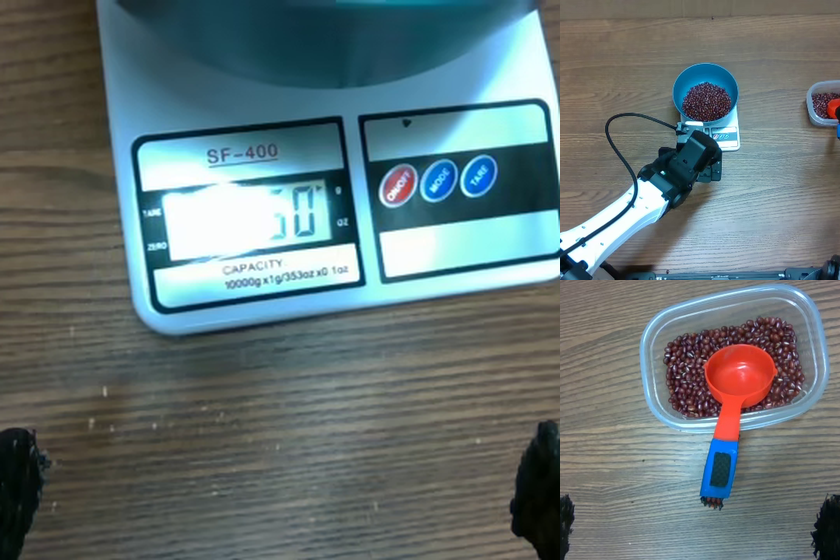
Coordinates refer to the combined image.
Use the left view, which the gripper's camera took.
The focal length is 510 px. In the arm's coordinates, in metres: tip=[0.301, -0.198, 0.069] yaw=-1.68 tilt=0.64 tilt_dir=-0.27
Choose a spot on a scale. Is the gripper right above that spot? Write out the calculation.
Scale: pixel (470, 243)
Going straight down, the gripper lands at: (258, 421)
Error right in the picture: about 0.069 m
Error up in the picture: about 0.060 m
Picture right, in the arm's axes = (cos(yaw), sin(yaw)) = (cos(-1.68), sin(-1.68)) = (-0.109, -0.994)
Picture up, in the arm's axes = (-sin(yaw), cos(yaw)) = (0.994, -0.109)
Move = error right * picture right + error up * picture up = 0.069 * (-0.109, -0.994) + 0.060 * (0.994, -0.109) = (0.052, -0.075) m
Goal = tip + move = (0.301, -0.198) + (0.052, -0.075) = (0.353, -0.273) m
Length of the move = sqrt(0.052^2 + (-0.075)^2) = 0.091 m
Lined up (within 0.02 m)? 0.091 >= 0.02, so no
